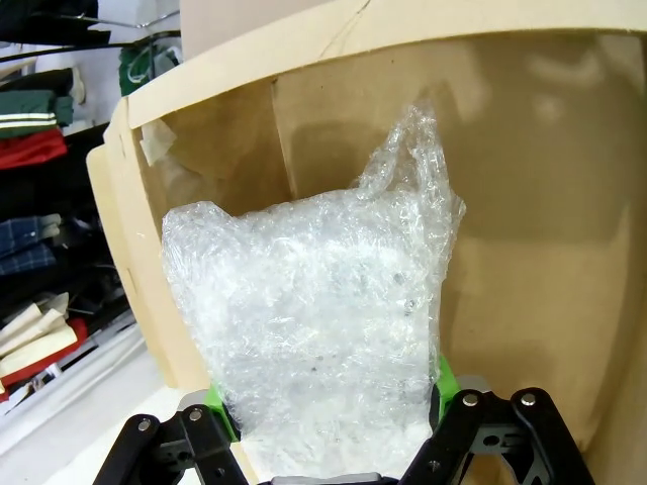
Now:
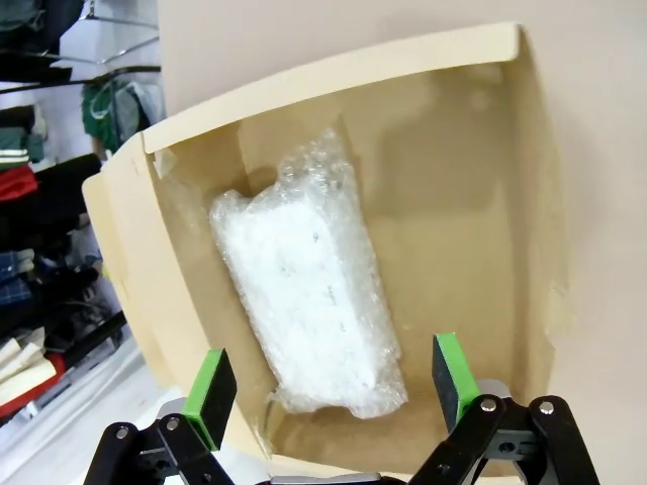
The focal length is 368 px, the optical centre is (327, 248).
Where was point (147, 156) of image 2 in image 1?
[132, 132]
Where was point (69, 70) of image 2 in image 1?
[107, 33]
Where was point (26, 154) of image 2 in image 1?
[53, 117]
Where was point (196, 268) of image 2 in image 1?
hidden
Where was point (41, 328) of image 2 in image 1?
[65, 294]
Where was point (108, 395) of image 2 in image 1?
[131, 363]
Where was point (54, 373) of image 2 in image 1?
[74, 339]
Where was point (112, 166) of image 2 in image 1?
[109, 139]
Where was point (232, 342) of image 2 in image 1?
hidden
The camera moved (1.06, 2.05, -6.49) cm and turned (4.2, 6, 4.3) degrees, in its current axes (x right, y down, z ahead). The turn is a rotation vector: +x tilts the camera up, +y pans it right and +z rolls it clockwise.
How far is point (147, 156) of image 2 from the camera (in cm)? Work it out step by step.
Same point in image 1: (132, 132)
Lens distortion: too large to triangulate
Depth ≈ 17.6 cm
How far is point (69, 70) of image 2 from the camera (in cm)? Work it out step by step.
Same point in image 1: (107, 33)
Lens distortion: too large to triangulate
Depth ≈ 119.4 cm
